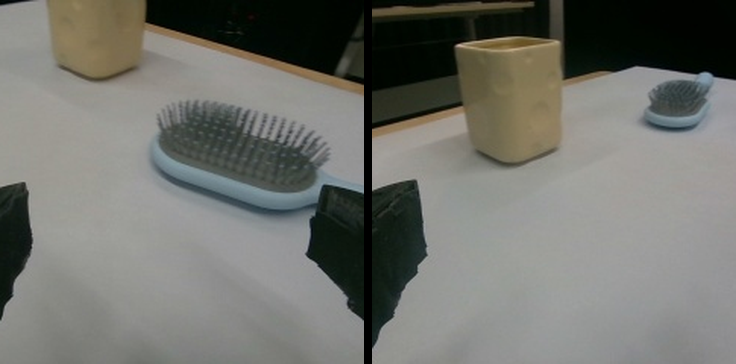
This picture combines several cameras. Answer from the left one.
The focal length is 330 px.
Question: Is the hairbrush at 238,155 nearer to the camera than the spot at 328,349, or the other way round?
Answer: The spot at 328,349.

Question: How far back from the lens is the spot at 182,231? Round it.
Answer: About 20cm.

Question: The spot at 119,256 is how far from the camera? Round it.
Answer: About 18cm.

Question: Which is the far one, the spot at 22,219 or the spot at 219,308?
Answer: The spot at 219,308.

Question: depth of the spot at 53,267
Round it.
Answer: About 17cm.

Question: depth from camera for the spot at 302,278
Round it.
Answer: About 19cm.

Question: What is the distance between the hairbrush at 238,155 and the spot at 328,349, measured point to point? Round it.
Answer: About 12cm.

